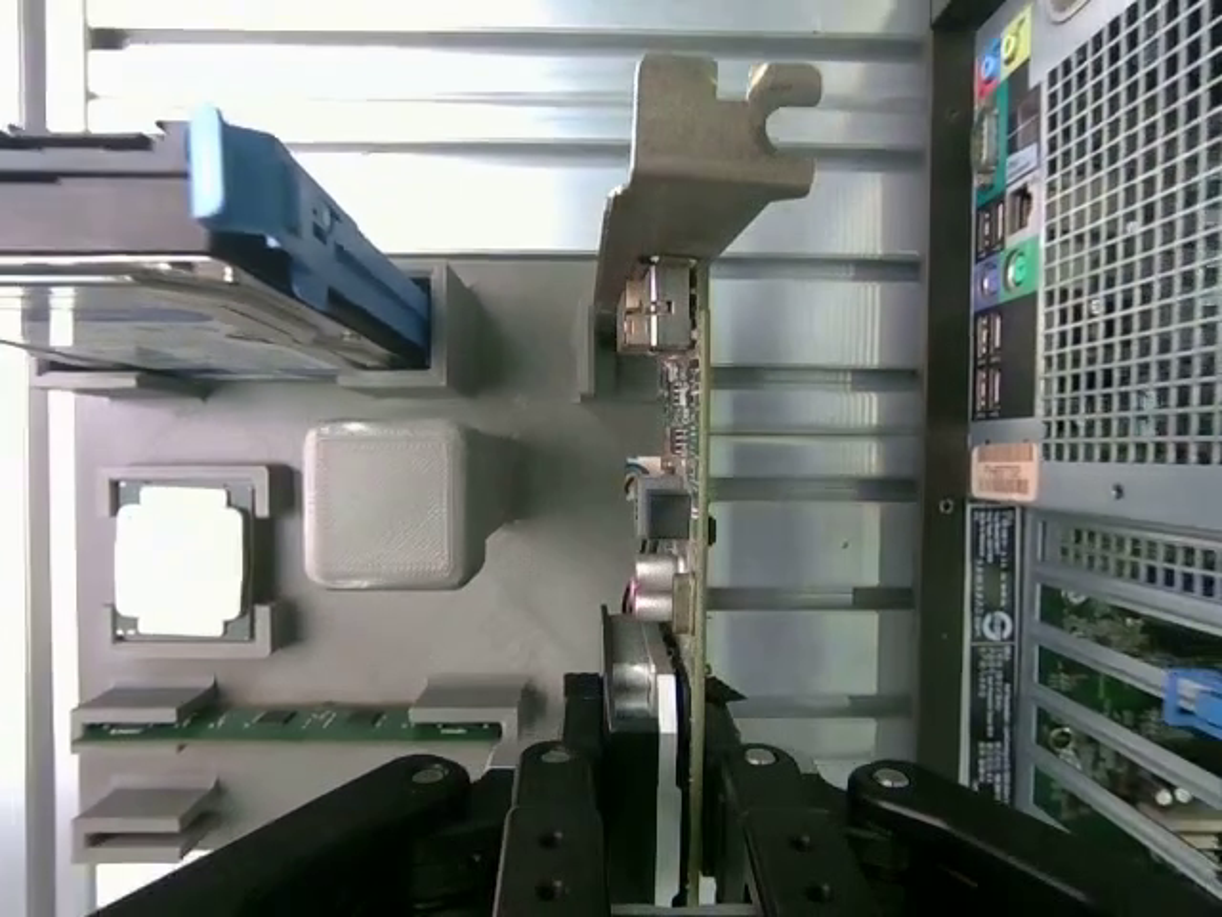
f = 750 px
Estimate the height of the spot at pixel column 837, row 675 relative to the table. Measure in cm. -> Its height is 0.0 centimetres.
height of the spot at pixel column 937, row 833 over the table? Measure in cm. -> Its height is 17.8 centimetres.
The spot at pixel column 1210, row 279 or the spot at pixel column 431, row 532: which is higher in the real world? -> The spot at pixel column 431, row 532 is higher.
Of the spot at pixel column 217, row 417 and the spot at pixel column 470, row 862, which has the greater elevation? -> It's the spot at pixel column 470, row 862.
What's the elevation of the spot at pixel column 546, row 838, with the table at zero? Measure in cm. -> It's 18.1 centimetres up.
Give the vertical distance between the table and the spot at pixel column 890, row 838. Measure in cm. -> Its height is 17.4 centimetres.
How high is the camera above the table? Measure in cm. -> The camera is at 26.6 centimetres.
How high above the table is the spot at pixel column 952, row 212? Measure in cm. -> It's 2.1 centimetres up.
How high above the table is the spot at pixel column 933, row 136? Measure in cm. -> Its height is 2.0 centimetres.
